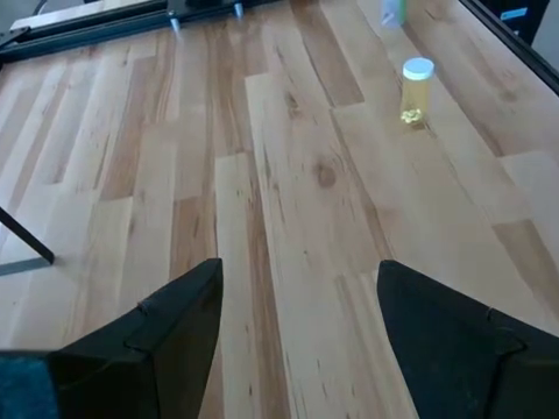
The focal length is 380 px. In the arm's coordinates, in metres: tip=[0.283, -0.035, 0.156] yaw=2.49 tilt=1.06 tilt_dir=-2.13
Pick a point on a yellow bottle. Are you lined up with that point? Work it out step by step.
Yellow bottle: at (417, 68)
Where the gripper would land, going straight down: (337, 414)
Gap right in the image ≈ 0.108 m
Gap up in the image ≈ 0.272 m
Image right, in the arm's axes = (cos(yaw), sin(yaw)) = (cos(2.49), sin(2.49)) = (-0.795, 0.606)
Image up, in the arm's axes = (-sin(yaw), cos(yaw)) = (-0.606, -0.795)
Move = gap right × image right + gap up × image up = 0.108 × (-0.795, 0.606) + 0.272 × (-0.606, -0.795) = (-0.251, -0.151) m
Goal = tip + move = (0.283, -0.035) + (-0.251, -0.151) = (0.032, -0.186) m
Distance to move = √((-0.251)² + (-0.151)²) = 0.293 m
Lined up (within 0.02 m)? 0.293 ≥ 0.02, so no
